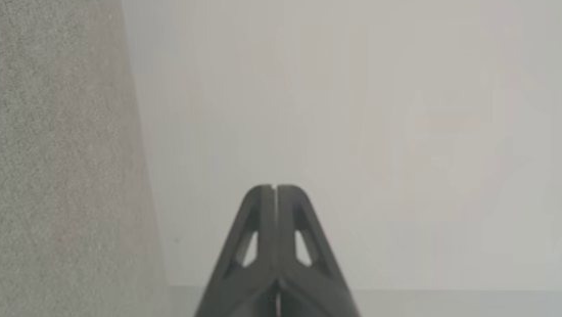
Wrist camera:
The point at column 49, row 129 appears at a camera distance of 25.7 cm.
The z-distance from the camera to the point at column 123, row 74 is 38.2 cm.
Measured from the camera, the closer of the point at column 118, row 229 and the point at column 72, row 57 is the point at column 72, row 57.
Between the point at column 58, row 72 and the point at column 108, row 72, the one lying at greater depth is the point at column 108, row 72.
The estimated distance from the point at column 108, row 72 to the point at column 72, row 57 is 6.4 cm.
